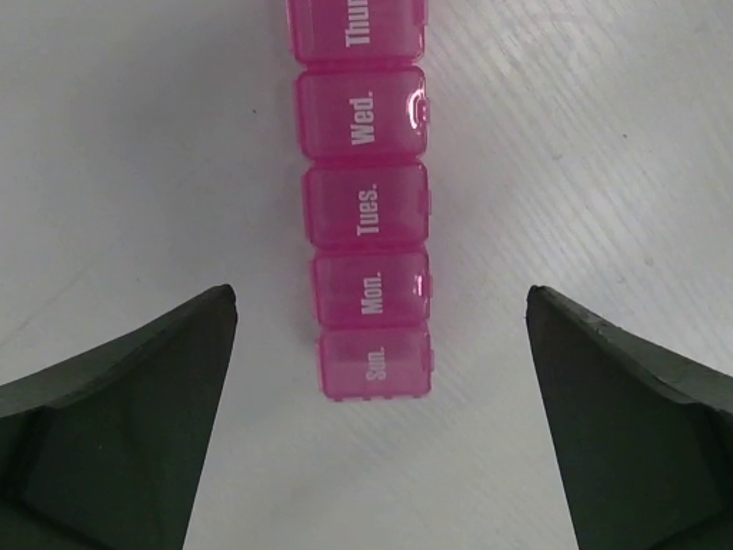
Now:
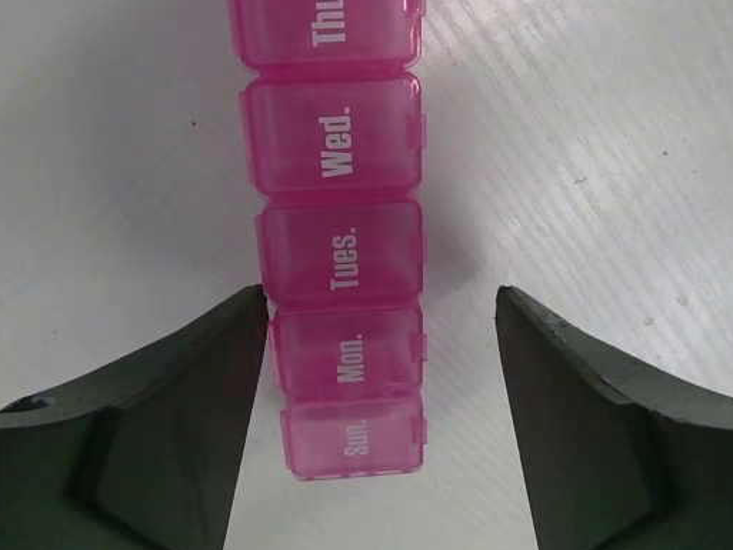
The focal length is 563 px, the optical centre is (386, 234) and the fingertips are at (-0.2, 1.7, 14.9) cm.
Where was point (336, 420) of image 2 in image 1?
[360, 348]
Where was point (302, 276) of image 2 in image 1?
[335, 224]
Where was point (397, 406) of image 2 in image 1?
[409, 337]
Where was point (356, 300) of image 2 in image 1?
[377, 244]
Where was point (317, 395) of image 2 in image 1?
[345, 324]
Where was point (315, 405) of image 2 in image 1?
[343, 333]
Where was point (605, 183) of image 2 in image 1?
[577, 160]
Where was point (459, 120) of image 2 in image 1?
[457, 107]
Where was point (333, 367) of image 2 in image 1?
[358, 300]
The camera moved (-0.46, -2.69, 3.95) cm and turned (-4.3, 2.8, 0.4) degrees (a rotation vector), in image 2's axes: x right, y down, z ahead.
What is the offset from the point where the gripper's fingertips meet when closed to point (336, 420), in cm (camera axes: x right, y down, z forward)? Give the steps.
Same point in image 1: (360, 348)
Lens distortion: small
Corrected for the turn = (360, 348) rotated by (4.3, -2.8, -0.4) degrees = (333, 305)
Disparity in y = 305 − 420 = -115 px
Pixels from centre = 305 − 234 = 71 px
Depth = (focal length × move down − pixels from centre × move ahead) / disparity = (563 × (-2.69) − 71 × 3.95) / (-115) = (-1514.47 − 280.45) / (-115) = -1794.92 / (-115) = 15.6 cm
Right of the camera = (x − centre x) × depth / focal length = (336 − 386) × 15.6 / 563 = -1.4 cm
Down from the camera = (y − centre y) × depth / focal length = (420 − 234) × 15.6 / 563 = 5.2 cm
From the fingertips = (right, down, depth) − fingertips = (-1.4, 5.2, 15.6) − (-0.2, 1.7, 14.9) = (-1.2, 3.5, 0.7) cm
Would the fingertips close on that exact spot? no
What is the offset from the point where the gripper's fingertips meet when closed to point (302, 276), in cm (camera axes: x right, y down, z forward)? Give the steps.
Same point in image 1: (335, 224)
Lens distortion: small
Corrected for the turn = (335, 224) rotated by (4.3, -2.8, -0.4) degrees = (307, 182)
Disparity in y = 182 − 276 = -94 px
Pixels from centre = 182 − 234 = -52 px
Depth = (focal length × move down − pixels from centre × move ahead) / disparity = (563 × (-2.69) − (-52) × 3.95) / (-94) = (-1514.47 − (-205.4)) / (-94) = -1309.07 / (-94) = 13.9 cm
Right of the camera = (x − centre x) × depth / focal length = (302 − 386) × 13.9 / 563 = -2.1 cm
Down from the camera = (y − centre y) × depth / focal length = (276 − 234) × 13.9 / 563 = 1.0 cm
From the fingertips = (right, down, depth) − fingertips = (-2.1, 1.0, 13.9) − (-0.2, 1.7, 14.9) = (-1.9, -0.7, -1.0) cm
Would the fingertips close on that exact spot? maybe
